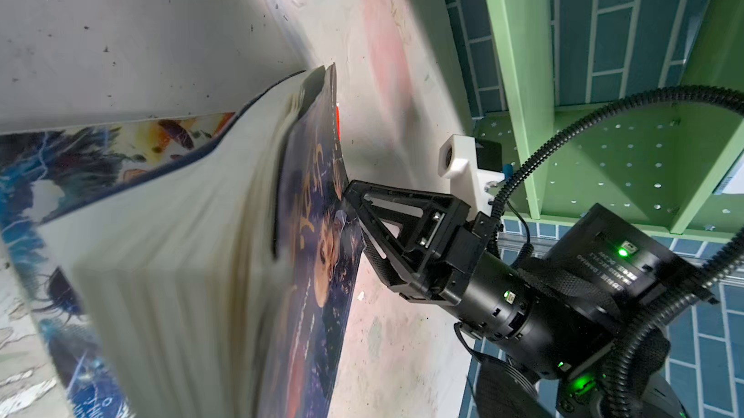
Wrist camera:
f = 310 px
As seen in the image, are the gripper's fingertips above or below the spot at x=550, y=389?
Above.
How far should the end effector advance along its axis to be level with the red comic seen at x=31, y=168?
Approximately 0.046 metres.
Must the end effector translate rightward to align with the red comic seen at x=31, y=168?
No.
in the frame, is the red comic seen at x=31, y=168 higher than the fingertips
Yes.
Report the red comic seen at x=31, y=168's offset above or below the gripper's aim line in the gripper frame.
Up by 0.045 metres.
